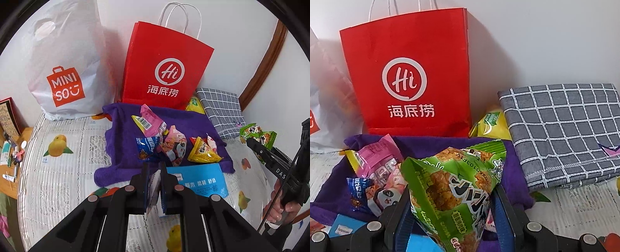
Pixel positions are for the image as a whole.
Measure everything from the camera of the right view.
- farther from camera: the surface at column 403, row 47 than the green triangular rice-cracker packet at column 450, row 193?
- Yes.
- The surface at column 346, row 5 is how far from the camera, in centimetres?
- Roughly 32.3 cm.
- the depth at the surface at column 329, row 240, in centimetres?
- Roughly 5.8 cm.
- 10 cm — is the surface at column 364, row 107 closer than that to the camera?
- No.
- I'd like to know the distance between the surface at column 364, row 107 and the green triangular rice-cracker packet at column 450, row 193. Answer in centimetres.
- Roughly 34.2 cm.
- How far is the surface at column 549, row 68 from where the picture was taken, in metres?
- Roughly 0.414 m.
